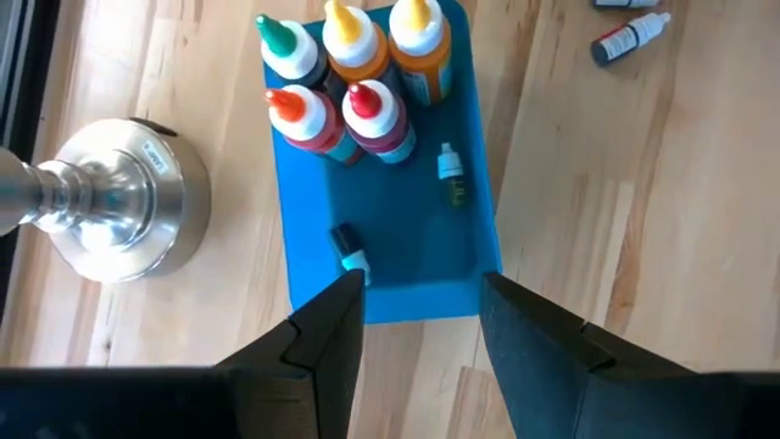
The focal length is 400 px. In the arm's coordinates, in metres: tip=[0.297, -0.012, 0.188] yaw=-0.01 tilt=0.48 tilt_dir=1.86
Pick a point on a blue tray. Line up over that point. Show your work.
Blue tray: at (410, 257)
Where the gripper would land: (446, 277)
Error right in the picture: about -0.025 m
Error up in the picture: about 0.014 m
Picture right, in the arm's axes = (cos(yaw), sin(yaw)) = (cos(-0.01), sin(-0.01)) = (1.000, -0.010)
Picture up, in the arm's axes = (-sin(yaw), cos(yaw)) = (0.010, 1.000)
Move = error right * picture right + error up * picture up = -0.025 * (1.000, -0.010) + 0.014 * (0.010, 1.000) = (-0.025, 0.014) m
Target = tip + move = (0.297, -0.012) + (-0.025, 0.014) = (0.272, 0.002) m
Distance to move = sqrt((-0.025)^2 + 0.014^2) = 0.029 m
Lined up before moving (within 0.02 m)? 0.029 >= 0.02, so no
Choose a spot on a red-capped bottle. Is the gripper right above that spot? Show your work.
Red-capped bottle: at (380, 128)
Where the gripper would land: (446, 277)
Error right in the picture: about -0.030 m
Error up in the picture: about 0.080 m
Picture right, in the arm's axes = (cos(yaw), sin(yaw)) = (cos(-0.01), sin(-0.01)) = (1.000, -0.010)
Picture up, in the arm's axes = (-sin(yaw), cos(yaw)) = (0.010, 1.000)
Move = error right * picture right + error up * picture up = -0.030 * (1.000, -0.010) + 0.080 * (0.010, 1.000) = (-0.029, 0.080) m
Target = tip + move = (0.297, -0.012) + (-0.029, 0.080) = (0.268, 0.068) m
Distance to move = sqrt((-0.029)^2 + 0.080^2) = 0.085 m
Lined up (within 0.02 m)? 0.085 >= 0.02, so no
